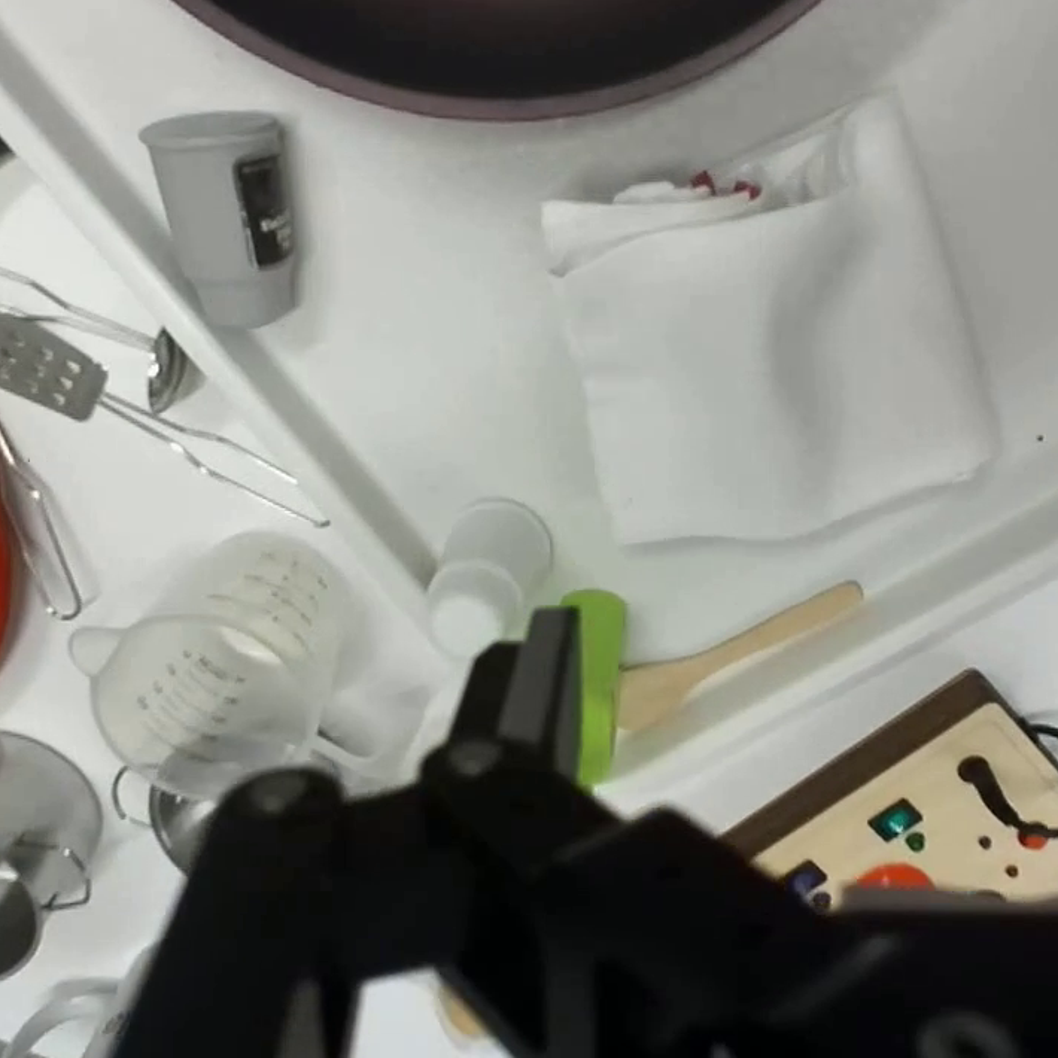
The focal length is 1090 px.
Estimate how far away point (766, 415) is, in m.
0.397
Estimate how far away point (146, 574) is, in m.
0.474
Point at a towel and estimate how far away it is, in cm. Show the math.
Location: (780, 371)
Edge pixels: (583, 405), (960, 282)
Size in pixels = sqrt((960 - 583)^2 + (405 - 282)^2) = 397 px
Real size ≈ 14.9 cm
Distance from the camera = focal length * real size / size in pixels = 1090 * 14.9 / 397 = 40.9 cm
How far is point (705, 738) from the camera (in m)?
0.476
